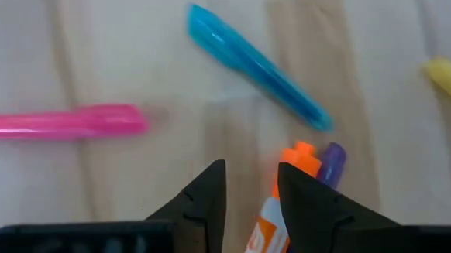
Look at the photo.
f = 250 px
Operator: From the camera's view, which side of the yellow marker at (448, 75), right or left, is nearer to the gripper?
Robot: left
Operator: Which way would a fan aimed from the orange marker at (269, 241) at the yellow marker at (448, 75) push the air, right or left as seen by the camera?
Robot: right
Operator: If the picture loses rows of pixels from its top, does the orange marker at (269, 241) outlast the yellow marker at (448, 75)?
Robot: yes
